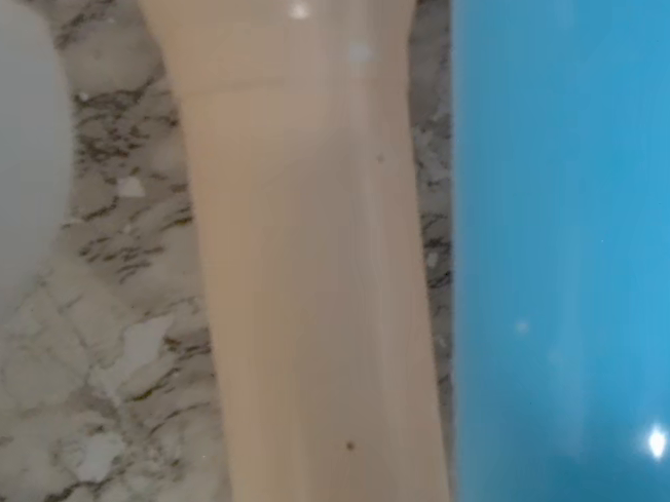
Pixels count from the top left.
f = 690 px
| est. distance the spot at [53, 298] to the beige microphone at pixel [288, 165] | 6 cm |
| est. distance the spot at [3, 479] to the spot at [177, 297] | 4 cm |
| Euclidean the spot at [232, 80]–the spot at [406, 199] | 3 cm |
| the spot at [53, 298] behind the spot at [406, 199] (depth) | 3 cm |
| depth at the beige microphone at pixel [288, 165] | 11 cm |
